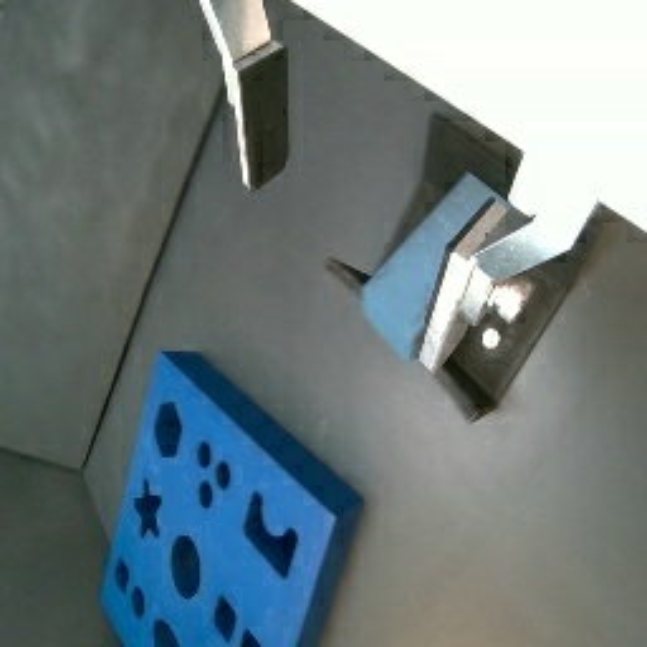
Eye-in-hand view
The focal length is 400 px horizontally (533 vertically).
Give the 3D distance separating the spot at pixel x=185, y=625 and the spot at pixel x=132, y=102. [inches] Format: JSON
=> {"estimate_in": 15.9}
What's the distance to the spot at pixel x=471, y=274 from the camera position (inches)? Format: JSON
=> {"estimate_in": 4.2}
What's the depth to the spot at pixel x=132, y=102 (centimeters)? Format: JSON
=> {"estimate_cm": 42.6}
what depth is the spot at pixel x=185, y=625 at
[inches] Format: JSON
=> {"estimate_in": 14.3}
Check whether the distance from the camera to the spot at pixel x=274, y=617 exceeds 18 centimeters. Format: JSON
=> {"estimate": true}
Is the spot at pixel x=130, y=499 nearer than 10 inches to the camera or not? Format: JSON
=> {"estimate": false}
